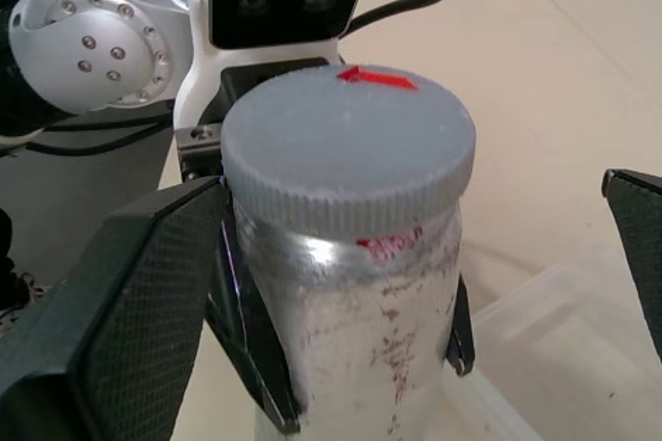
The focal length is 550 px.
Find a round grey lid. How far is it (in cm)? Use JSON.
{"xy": [338, 150], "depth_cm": 9.5}
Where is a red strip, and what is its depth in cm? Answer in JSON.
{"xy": [353, 75], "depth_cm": 12.0}
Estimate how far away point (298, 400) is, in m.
0.116
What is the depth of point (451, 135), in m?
0.101
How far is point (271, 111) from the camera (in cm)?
10.8
